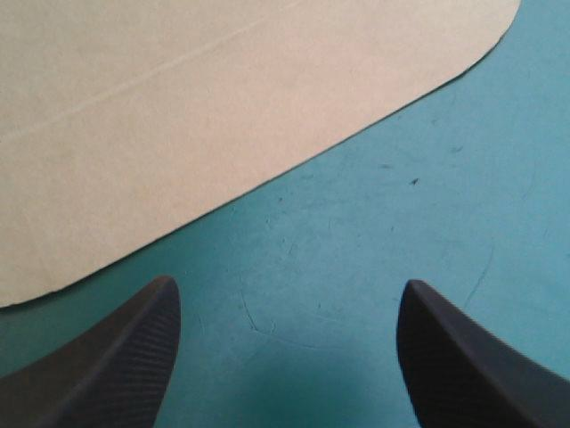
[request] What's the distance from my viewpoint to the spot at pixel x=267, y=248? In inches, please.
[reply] 9.8 in
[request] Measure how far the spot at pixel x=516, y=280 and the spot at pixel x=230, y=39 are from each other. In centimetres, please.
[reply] 22.9 cm
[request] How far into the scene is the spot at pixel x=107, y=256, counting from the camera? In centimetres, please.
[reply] 25.1 cm
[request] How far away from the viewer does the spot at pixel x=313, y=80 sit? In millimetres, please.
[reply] 287 mm
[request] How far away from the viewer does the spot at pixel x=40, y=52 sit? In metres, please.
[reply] 0.298 m
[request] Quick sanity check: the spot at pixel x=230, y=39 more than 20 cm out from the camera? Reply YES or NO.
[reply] YES
